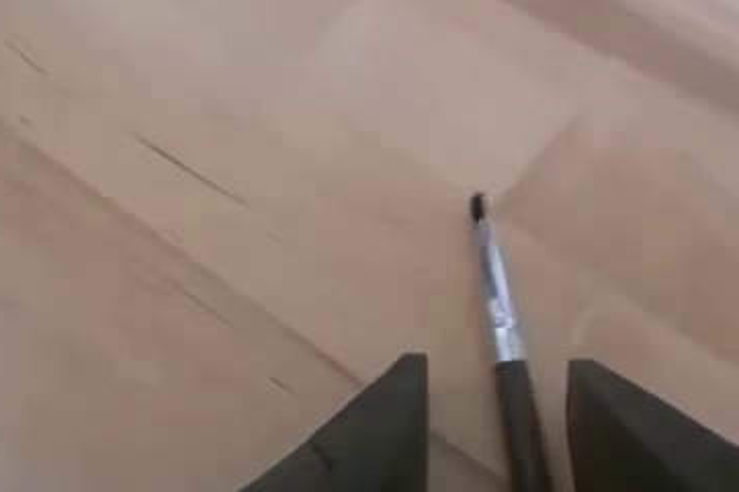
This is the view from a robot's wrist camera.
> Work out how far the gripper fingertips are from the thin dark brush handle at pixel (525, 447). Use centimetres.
The gap is 1.0 centimetres.
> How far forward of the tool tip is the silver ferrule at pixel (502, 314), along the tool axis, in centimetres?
It's 1.8 centimetres.
